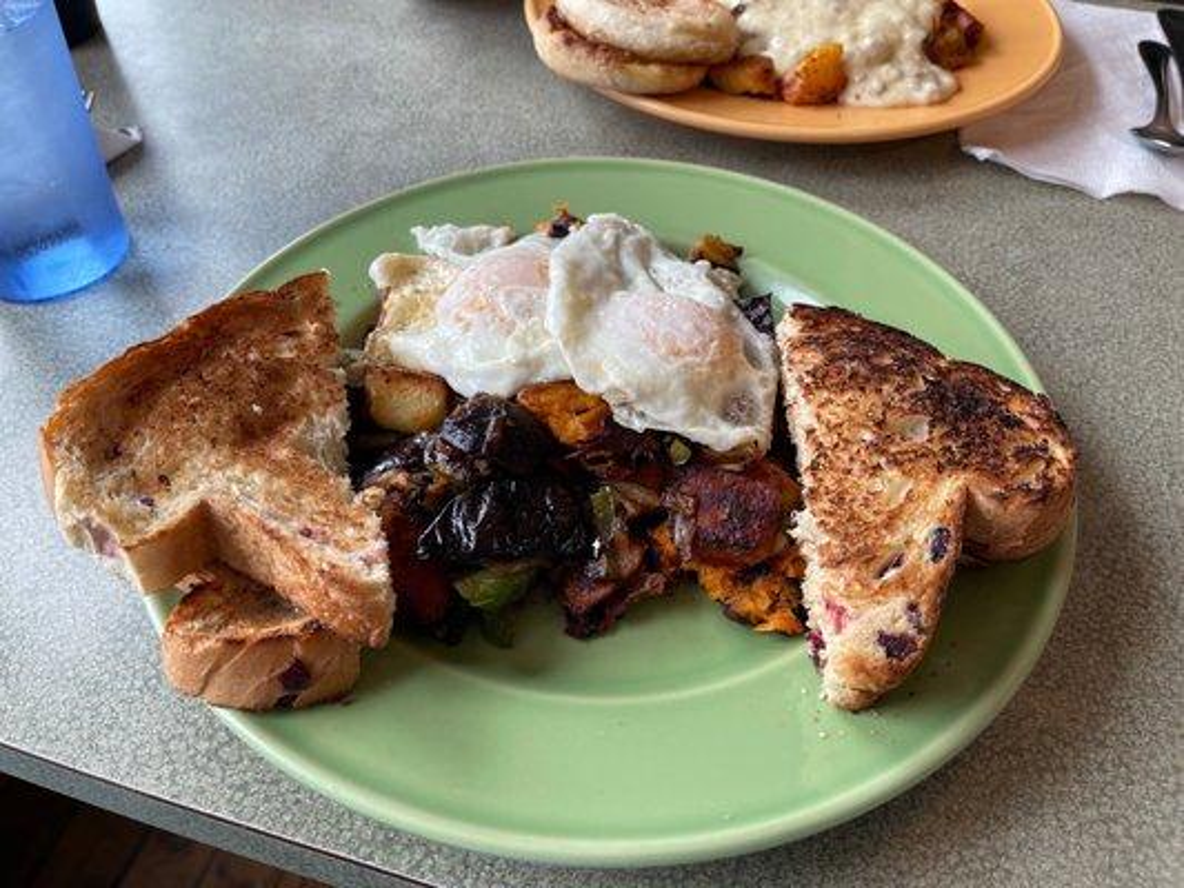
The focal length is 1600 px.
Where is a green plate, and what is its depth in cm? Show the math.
Pixel: (676, 660)
Endpoints: (563, 860), (803, 194)
Apparent size = sqrt((803 - 563)^2 + (860 - 194)^2) = 708 px
True size: about 19.6 cm
Depth = focal length * true size / apparent size = 1600 * 19.6 / 708 = 44.3 cm
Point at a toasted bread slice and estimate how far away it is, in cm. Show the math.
Pixel: (907, 487)
Endpoints: (885, 691), (916, 340)
Apparent size = sqrt((916 - 885)^2 + (691 - 340)^2) = 352 px
True size: about 10.4 cm
Depth = focal length * true size / apparent size = 1600 * 10.4 / 352 = 47.3 cm
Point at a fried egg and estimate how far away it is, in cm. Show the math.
Pixel: (660, 338)
Endpoints: (558, 245), (769, 438)
Apparent size = sqrt((769 - 558)^2 + (438 - 245)^2) = 286 px
True size: about 9.2 cm
Depth = focal length * true size / apparent size = 1600 * 9.2 / 286 = 51.5 cm
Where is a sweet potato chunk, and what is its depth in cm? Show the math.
Pixel: (760, 591)
Endpoints: (700, 582), (800, 598)
Apparent size = sqrt((800 - 700)^2 + (598 - 582)^2) = 101 px
True size: about 3.0 cm
Depth = focal length * true size / apparent size = 1600 * 3.0 / 101 = 47.5 cm
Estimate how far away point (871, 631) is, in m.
0.43
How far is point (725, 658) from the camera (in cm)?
47.0
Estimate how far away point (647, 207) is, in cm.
60.7
